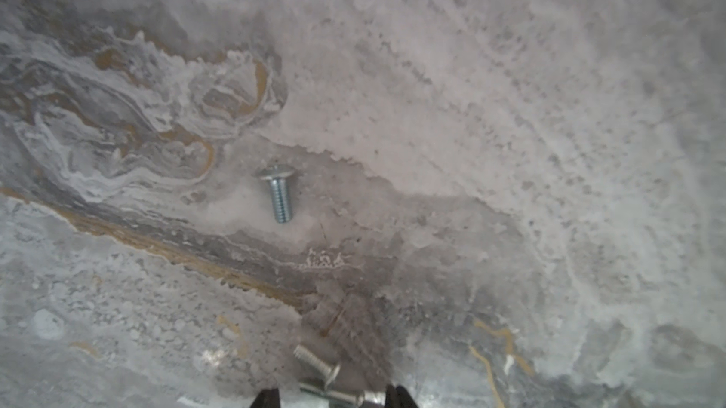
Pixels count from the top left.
left or right of the gripper, the screw located at (275, 175)? Tell me briefly.
Left, as far as I can tell.

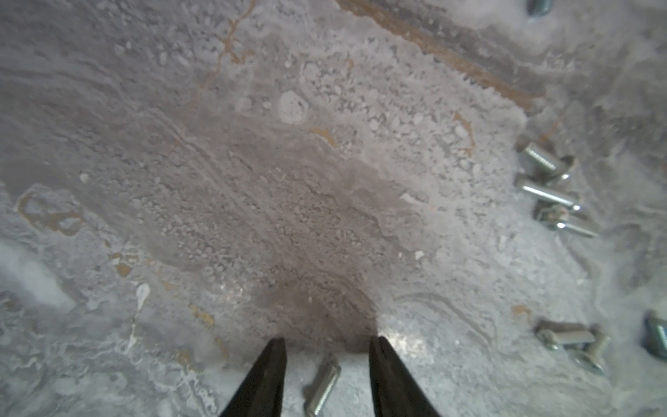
left or right of the gripper, the screw located at (552, 339)? Tell me briefly.
Right, as far as I can tell.

